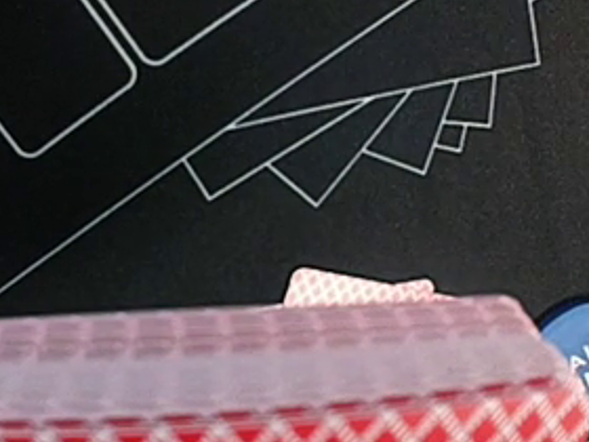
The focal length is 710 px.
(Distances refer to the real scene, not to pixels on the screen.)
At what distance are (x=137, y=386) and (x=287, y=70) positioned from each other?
12.1 centimetres

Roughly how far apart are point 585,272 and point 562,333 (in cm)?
1.9

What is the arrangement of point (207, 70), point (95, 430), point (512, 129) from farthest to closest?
point (512, 129), point (207, 70), point (95, 430)

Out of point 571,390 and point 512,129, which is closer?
point 571,390

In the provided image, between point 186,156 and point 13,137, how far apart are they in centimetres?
4.0

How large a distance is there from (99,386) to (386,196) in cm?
13.3

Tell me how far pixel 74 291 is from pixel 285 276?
0.170 feet

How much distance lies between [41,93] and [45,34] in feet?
0.044

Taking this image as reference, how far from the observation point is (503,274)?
7.53 inches

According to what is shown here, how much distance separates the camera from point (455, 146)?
0.176m

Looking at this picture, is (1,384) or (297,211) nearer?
(1,384)

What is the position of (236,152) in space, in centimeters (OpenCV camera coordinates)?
(-1.3, -1.6, 16.4)

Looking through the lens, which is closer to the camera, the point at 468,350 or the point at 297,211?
the point at 468,350

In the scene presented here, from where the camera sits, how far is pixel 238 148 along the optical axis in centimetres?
16.4

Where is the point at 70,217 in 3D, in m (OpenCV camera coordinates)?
(-0.052, -0.001, 0.160)

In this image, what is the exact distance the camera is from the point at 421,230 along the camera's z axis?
0.594 ft

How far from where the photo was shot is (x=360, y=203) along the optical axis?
6.89 inches

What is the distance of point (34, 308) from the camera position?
0.164 meters

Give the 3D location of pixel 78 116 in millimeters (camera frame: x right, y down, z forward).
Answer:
(-48, -23, 153)

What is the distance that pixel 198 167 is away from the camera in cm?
16.3

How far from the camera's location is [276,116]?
164mm

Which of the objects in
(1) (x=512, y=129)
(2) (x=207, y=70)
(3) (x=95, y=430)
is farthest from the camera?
(1) (x=512, y=129)

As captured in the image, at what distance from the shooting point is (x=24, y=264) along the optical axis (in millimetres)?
160
